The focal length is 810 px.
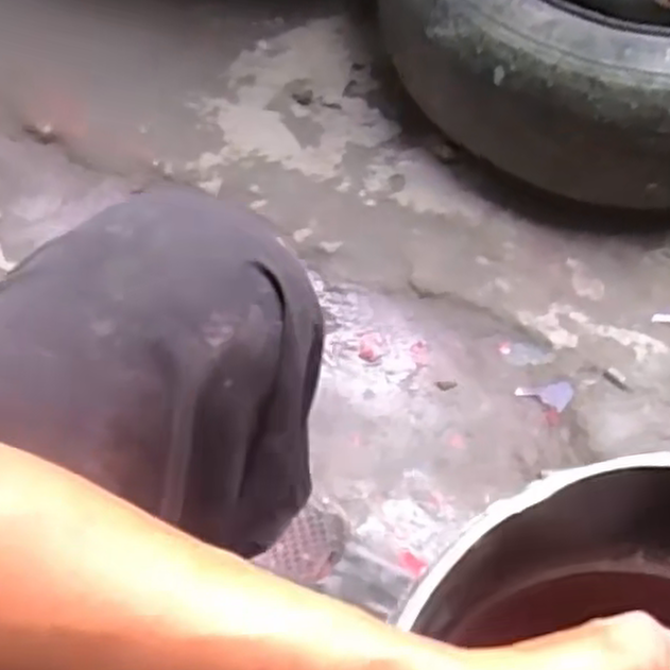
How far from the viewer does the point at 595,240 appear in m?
0.863

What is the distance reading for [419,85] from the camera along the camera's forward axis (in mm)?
892

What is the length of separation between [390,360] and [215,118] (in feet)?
1.239

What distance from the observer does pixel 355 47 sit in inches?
40.21

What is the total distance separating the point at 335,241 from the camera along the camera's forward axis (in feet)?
2.946

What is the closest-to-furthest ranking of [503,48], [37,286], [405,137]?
[37,286], [503,48], [405,137]

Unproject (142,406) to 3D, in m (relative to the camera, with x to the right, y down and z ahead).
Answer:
(-0.076, 0.029, 0.332)

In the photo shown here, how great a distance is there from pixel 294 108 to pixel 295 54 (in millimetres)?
95

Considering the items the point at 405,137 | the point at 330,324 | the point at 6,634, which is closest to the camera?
the point at 6,634

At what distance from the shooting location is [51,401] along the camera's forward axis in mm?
330

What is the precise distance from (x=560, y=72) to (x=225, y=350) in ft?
1.831

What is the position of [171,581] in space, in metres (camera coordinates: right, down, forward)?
(-0.057, 0.087, 0.291)

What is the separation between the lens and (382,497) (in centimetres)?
75.0

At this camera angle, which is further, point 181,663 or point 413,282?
point 413,282

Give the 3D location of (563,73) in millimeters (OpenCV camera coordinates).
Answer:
(217, -248, 758)

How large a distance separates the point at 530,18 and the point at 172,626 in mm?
673

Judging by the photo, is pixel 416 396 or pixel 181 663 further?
pixel 416 396

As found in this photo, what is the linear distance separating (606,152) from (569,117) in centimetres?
5.7

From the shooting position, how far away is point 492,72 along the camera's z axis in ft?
2.624

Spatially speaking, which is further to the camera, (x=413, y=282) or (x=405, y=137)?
(x=405, y=137)

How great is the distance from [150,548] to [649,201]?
0.718 meters

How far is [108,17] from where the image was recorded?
1.326 meters

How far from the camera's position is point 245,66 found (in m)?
1.048
